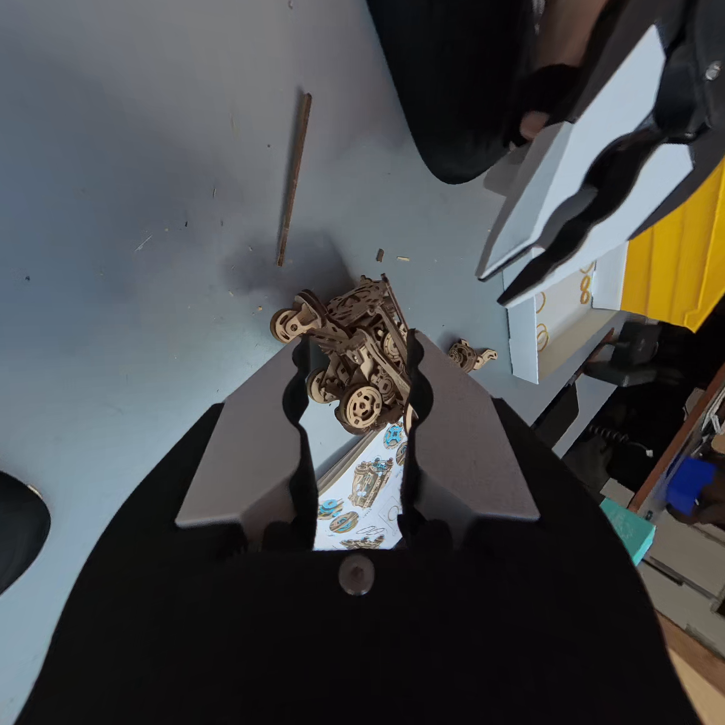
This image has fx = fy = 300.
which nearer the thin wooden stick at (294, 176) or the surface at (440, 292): The thin wooden stick at (294, 176).
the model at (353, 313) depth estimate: 17.9 cm.
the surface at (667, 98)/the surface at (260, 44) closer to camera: The surface at (667, 98).
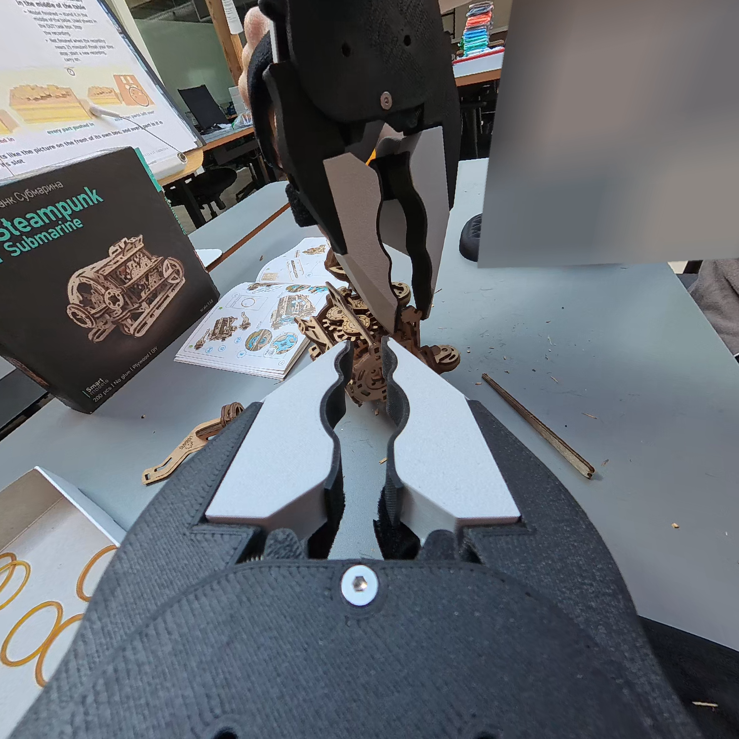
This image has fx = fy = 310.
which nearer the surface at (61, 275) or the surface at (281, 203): The surface at (61, 275).
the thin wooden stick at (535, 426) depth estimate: 20.5 cm.
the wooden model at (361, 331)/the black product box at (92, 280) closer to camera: The wooden model.
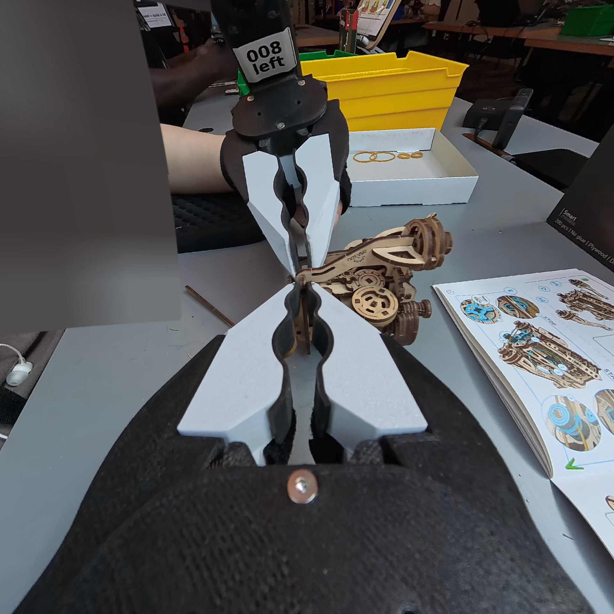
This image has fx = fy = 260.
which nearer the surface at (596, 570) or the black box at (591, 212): The surface at (596, 570).
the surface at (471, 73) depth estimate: 286.7 cm.
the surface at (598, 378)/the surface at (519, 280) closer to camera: The surface at (598, 378).
